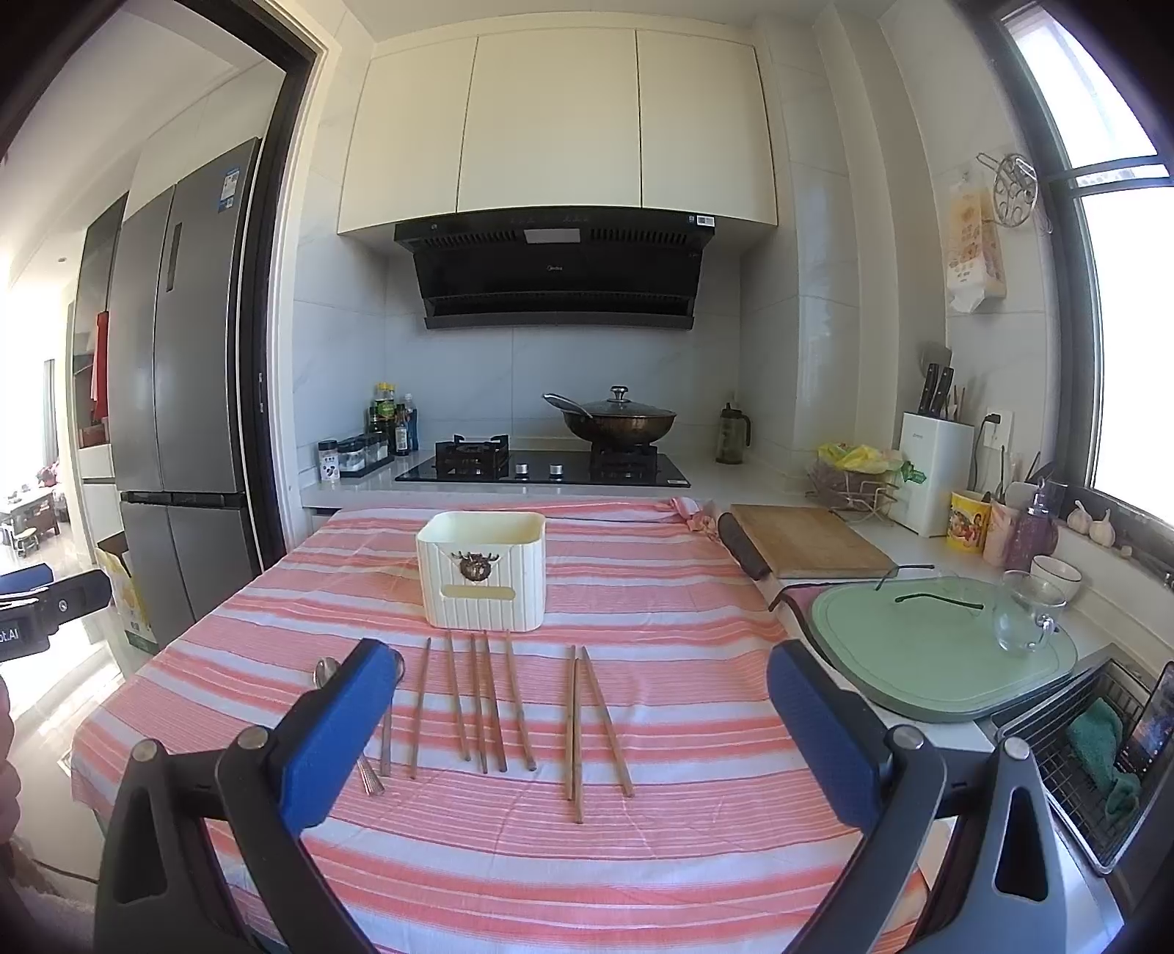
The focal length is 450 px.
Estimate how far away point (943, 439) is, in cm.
68.6
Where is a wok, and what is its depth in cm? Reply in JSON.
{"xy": [617, 422], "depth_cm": 112.9}
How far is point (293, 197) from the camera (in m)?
0.757
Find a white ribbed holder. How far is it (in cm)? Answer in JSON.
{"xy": [483, 564], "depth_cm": 54.2}
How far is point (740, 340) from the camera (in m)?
1.417
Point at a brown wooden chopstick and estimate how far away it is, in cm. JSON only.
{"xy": [613, 740], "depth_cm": 38.8}
